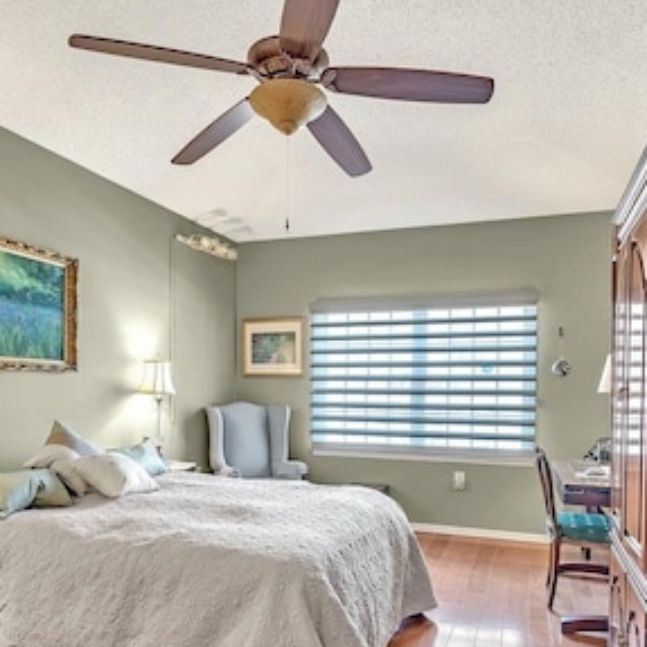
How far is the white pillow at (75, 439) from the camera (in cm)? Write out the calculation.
Edge pixels: (49, 431), (101, 451)
True span ≈ 32.0 cm
Span in the image = √((101 − 49)² + (451 − 431)²) = 56 px
Focal length ≈ 570 px
Distance from the camera = focal length × true span / span in the image = 570 × 32.0 / 56 = 325.7 cm
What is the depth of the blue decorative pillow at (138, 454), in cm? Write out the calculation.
Edge pixels: (109, 450), (168, 469)
True span ≈ 39.3 cm
Span in the image = √((168 − 109)² + (469 − 450)²) = 62 px
Distance from the camera = focal length × true span / span in the image = 570 × 39.3 / 62 = 361.3 cm
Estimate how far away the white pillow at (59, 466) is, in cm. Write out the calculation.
Edge pixels: (29, 457), (88, 491)
True span ≈ 35.3 cm
Span in the image = √((88 − 29)² + (491 − 457)²) = 68 px
Distance from the camera = focal length × true span / span in the image = 570 × 35.3 / 68 = 295.9 cm
